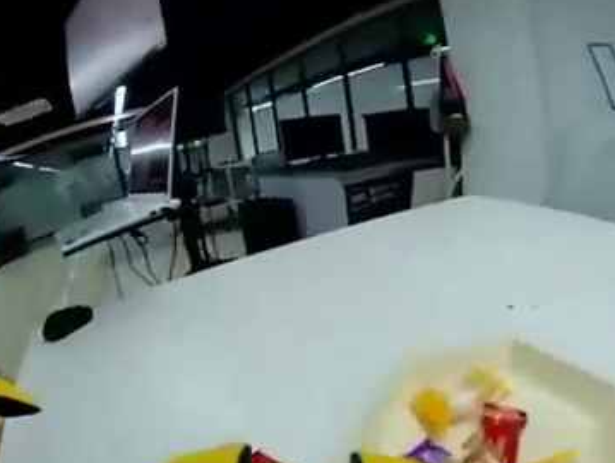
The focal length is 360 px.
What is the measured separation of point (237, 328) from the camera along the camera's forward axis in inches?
16.94

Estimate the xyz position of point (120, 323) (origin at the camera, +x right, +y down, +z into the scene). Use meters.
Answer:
(-0.283, 0.132, 0.479)

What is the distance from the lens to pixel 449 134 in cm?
238.1

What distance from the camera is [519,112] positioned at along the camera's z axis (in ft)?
6.58

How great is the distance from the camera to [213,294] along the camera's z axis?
0.54 meters

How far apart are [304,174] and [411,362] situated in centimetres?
226.2

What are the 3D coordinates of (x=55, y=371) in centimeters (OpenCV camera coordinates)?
(-33.1, 17.1, 35.9)

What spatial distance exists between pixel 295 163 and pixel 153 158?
7.091 feet

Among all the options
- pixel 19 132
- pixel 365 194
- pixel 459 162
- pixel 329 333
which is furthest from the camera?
pixel 19 132

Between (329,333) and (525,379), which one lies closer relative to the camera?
(525,379)

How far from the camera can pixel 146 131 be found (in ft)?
2.65

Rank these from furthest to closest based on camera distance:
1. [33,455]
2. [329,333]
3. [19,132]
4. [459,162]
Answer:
[19,132] > [459,162] > [329,333] > [33,455]

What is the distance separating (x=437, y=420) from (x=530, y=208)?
33.99 inches

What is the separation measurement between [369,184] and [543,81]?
4.651 ft

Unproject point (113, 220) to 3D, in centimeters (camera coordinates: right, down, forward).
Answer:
(-42.0, -3.6, 70.5)

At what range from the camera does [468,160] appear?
7.854 feet

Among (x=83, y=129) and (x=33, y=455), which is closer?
(x=33, y=455)

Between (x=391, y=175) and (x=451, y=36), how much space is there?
118.9 centimetres

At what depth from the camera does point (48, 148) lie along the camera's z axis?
4.46 metres

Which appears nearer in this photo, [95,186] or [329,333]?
[329,333]

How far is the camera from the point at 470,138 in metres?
2.33

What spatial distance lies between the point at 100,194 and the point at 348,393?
19.061ft

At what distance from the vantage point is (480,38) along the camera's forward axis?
2041mm
